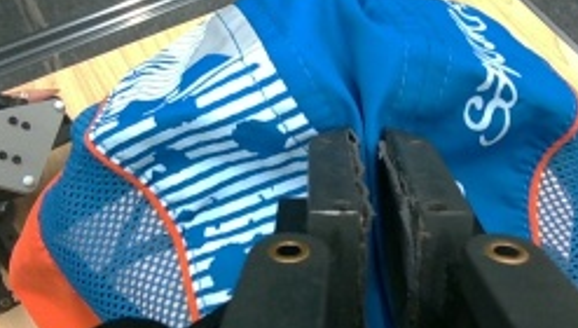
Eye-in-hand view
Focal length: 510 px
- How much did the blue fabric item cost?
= The photo doesn't show what the blue fabric item cost, so I can't tell.
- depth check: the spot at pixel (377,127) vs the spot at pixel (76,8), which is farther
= spot at pixel (76,8)
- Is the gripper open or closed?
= Nearly closed
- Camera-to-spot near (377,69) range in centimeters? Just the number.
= 12.5
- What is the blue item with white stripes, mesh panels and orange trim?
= A piece of fabric, possibly clothing
